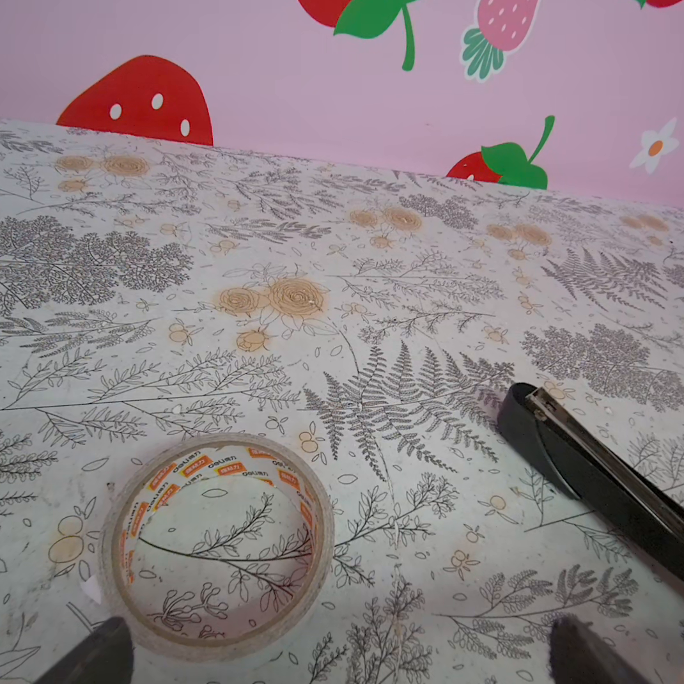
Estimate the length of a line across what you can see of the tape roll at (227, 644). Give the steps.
Actual size ≈ 8.6 cm
Edge pixels: (150, 467), (288, 630)
Size in the image = √((288 - 150)² + (630 - 467)²) = 214 px
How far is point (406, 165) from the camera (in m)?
0.539
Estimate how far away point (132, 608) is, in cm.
15.1
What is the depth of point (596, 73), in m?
0.504
